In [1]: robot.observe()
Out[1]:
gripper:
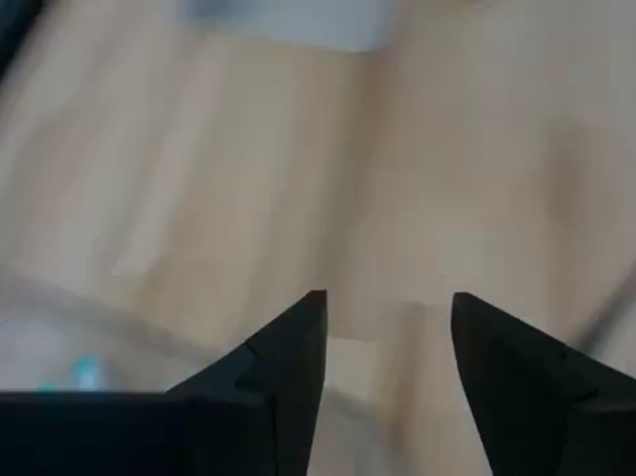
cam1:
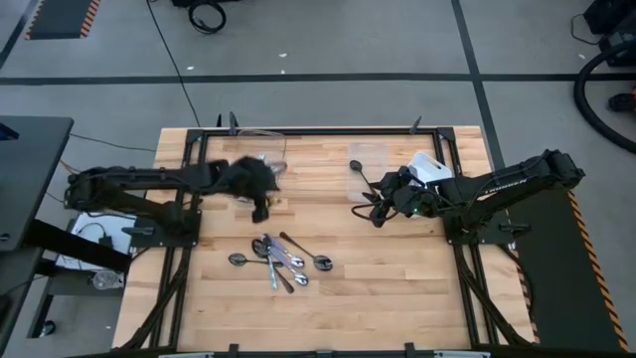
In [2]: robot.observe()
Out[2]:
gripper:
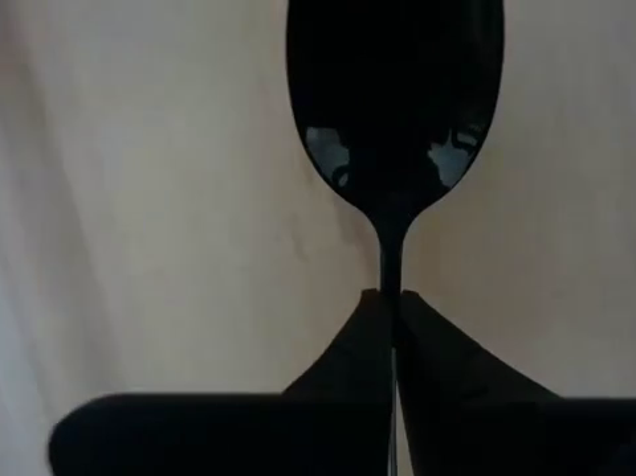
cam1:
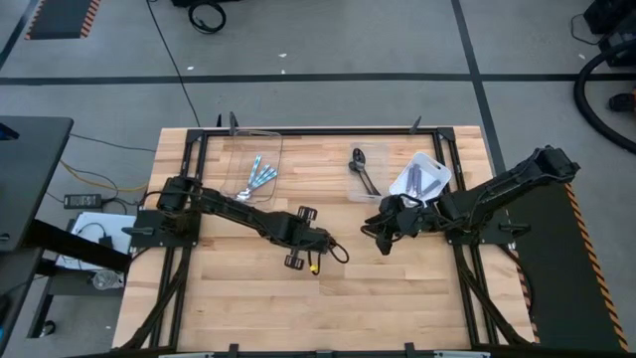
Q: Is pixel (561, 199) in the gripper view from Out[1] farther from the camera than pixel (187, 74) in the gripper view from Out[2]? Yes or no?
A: yes
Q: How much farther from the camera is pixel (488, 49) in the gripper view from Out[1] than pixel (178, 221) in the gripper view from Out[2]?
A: 13.8 cm
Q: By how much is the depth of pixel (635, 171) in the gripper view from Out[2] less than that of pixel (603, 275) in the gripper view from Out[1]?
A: 12.3 cm
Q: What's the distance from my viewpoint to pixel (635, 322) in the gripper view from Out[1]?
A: approximately 21.1 cm
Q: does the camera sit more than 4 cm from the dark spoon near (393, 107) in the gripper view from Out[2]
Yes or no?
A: yes
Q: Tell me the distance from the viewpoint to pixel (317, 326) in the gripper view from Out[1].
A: approximately 8.6 cm
